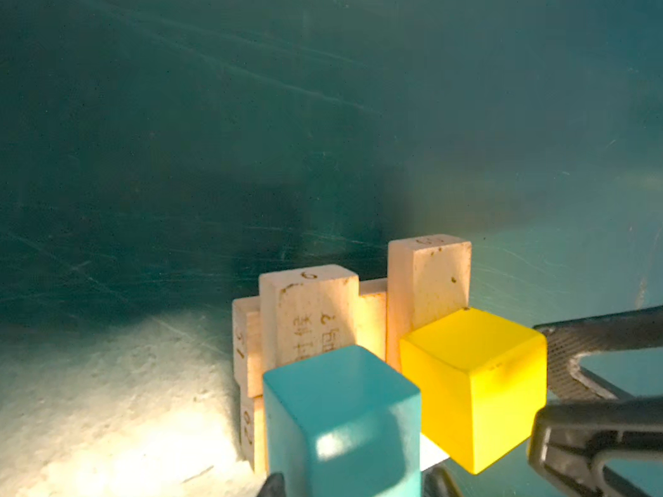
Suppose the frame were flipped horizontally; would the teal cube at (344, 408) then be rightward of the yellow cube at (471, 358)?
yes
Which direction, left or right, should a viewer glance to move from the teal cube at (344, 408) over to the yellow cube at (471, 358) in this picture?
right
